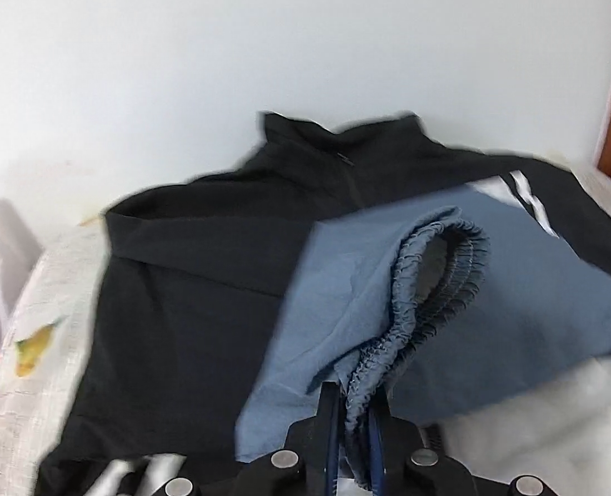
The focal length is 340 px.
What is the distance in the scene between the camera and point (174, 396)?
0.203m

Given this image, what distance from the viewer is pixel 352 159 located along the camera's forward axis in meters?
0.404

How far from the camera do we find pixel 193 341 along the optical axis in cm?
23.6

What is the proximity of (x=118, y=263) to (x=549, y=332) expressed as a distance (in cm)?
36.8

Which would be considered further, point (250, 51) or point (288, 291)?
point (250, 51)

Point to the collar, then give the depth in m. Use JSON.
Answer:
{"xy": [345, 142], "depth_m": 0.411}

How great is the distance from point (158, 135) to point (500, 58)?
0.461 metres

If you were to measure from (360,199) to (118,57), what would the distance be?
0.339 meters

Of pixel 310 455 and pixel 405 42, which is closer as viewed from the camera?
pixel 310 455

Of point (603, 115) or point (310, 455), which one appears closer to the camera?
point (310, 455)

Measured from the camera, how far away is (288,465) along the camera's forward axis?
0.222 ft

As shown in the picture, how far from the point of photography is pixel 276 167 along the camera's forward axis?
14.94 inches

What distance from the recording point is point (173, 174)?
0.421 meters

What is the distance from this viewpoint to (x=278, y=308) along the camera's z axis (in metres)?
0.248

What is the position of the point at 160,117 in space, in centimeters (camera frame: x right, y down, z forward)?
(-18.0, -16.5, 37.4)

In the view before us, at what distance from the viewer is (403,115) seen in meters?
0.404

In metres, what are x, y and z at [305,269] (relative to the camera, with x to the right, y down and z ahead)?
(0.000, 0.017, 0.270)

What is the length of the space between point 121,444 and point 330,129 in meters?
0.397
